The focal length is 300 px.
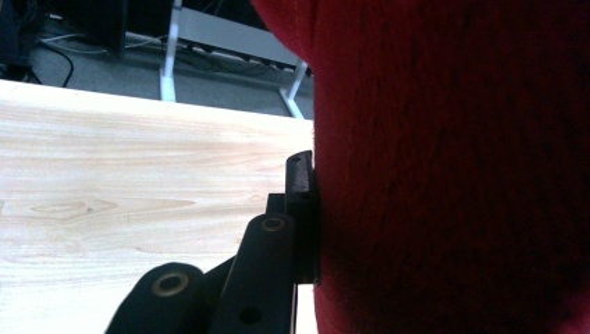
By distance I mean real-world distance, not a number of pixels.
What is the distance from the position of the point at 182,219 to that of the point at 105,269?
78mm

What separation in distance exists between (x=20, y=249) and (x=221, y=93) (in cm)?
155.3

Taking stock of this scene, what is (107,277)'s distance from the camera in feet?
0.763

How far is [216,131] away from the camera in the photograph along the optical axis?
1.402 feet

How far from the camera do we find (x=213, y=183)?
0.351 meters

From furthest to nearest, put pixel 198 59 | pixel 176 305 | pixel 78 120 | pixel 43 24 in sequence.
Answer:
pixel 198 59 → pixel 43 24 → pixel 78 120 → pixel 176 305

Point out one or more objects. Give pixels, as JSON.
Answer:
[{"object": "red cloth", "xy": [451, 173]}]

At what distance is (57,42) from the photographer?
146.3 centimetres

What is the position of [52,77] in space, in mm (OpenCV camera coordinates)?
(-1026, -380, 1264)

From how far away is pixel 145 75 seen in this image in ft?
5.037

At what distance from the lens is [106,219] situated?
0.879 ft

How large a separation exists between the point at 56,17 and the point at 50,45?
0.334 m

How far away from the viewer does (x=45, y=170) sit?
28.1 cm

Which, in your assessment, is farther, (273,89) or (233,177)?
(273,89)

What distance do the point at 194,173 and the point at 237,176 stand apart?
0.052 m

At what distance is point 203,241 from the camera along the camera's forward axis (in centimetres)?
28.8

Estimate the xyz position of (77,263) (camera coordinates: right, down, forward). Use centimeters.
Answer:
(-16.9, 7.5, 23.2)

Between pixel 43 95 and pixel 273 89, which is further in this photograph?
pixel 273 89
